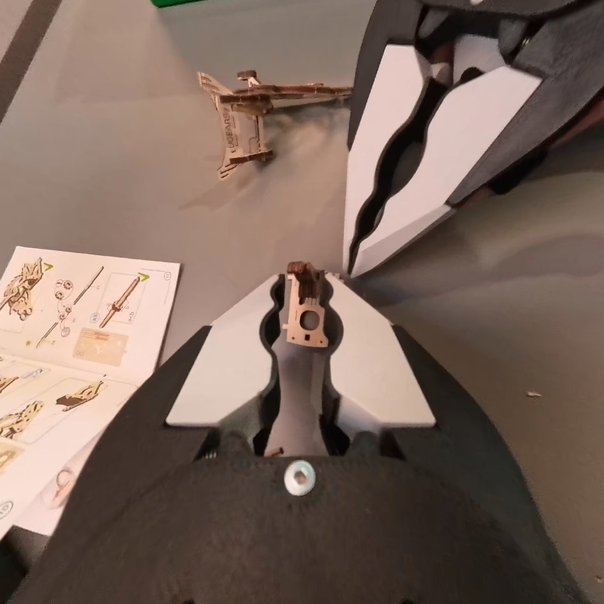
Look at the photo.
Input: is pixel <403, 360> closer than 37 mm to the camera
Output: nope
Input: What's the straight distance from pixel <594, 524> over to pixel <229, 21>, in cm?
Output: ~42 cm
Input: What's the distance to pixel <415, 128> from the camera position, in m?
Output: Its depth is about 0.11 m.
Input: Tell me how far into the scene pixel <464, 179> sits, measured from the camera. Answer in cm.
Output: 10 cm, roughly.
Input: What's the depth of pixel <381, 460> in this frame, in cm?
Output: 5 cm or so.
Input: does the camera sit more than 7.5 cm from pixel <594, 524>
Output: yep
